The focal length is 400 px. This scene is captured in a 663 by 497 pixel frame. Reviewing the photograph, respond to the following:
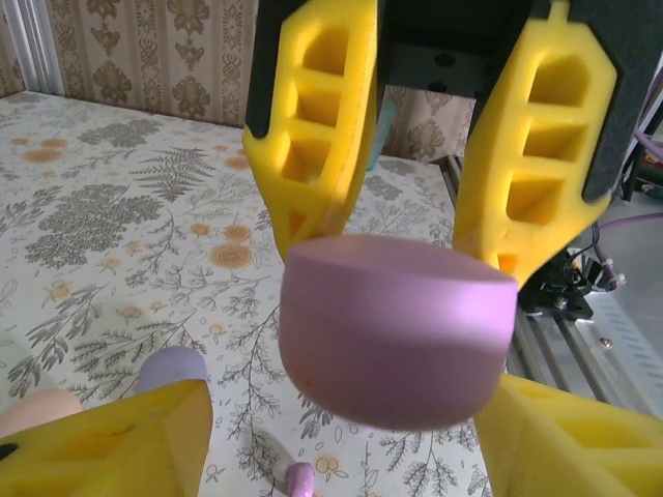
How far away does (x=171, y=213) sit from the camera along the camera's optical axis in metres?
0.437

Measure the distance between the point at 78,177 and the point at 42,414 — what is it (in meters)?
0.339

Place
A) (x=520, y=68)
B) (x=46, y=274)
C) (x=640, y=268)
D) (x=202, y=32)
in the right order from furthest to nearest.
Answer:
(x=202, y=32) → (x=640, y=268) → (x=46, y=274) → (x=520, y=68)

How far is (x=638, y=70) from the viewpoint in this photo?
0.253 ft

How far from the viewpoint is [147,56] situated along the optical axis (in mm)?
676

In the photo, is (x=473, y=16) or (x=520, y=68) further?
(x=473, y=16)

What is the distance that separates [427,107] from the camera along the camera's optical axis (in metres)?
0.686

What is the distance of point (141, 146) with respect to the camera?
562 millimetres

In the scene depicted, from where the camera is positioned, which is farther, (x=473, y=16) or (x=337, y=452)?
(x=337, y=452)

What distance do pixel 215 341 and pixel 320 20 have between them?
0.868 feet

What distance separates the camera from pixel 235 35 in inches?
25.52

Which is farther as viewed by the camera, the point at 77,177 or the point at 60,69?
the point at 60,69

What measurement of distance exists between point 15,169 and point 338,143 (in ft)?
1.730

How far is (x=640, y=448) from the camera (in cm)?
6.4

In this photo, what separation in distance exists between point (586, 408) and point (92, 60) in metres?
0.847

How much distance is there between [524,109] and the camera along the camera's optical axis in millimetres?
81

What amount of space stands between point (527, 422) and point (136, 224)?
16.47 inches

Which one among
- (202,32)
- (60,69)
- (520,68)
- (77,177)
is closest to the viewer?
(520,68)

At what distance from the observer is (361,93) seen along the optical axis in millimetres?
86

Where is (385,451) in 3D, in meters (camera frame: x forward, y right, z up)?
(0.255, 0.032, -0.129)

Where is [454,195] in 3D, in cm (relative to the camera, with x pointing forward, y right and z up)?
(60.7, 17.9, 8.1)

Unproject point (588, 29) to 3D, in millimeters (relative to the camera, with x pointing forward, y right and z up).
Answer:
(77, 49, 43)

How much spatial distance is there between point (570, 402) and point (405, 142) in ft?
2.264
